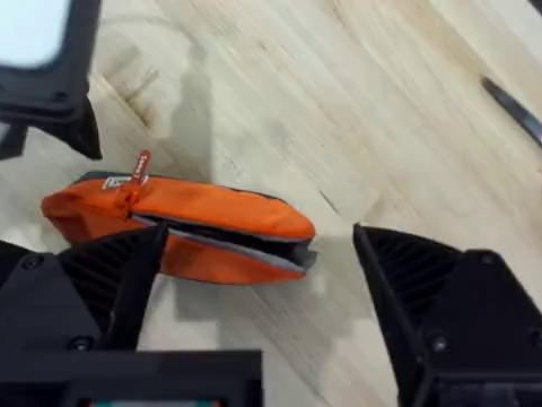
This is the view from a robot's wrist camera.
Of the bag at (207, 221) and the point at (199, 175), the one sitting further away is the point at (199, 175).
